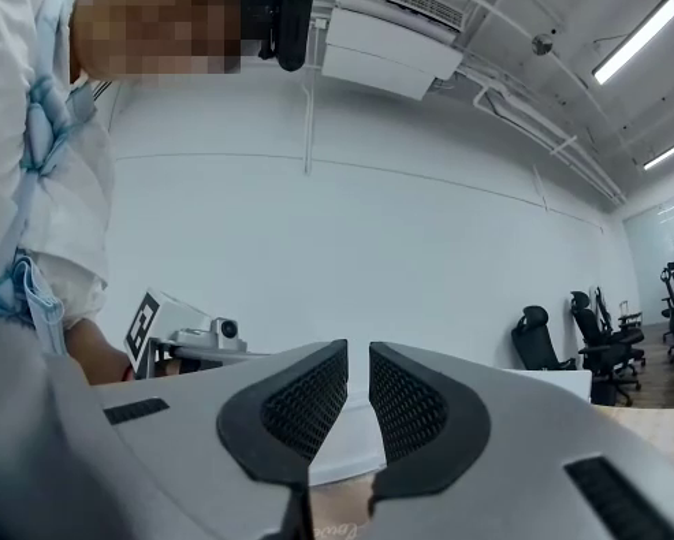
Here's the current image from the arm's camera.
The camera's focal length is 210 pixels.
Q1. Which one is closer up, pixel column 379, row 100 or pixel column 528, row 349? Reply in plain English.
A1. Pixel column 528, row 349, by the look of it.

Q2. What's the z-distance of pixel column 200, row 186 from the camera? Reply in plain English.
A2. About 1089 mm from the camera.

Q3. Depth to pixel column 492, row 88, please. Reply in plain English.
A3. It's about 1034 mm away.

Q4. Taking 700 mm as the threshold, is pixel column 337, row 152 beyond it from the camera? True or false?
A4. True

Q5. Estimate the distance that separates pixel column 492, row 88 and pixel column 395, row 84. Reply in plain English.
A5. About 862 mm, straight-line.

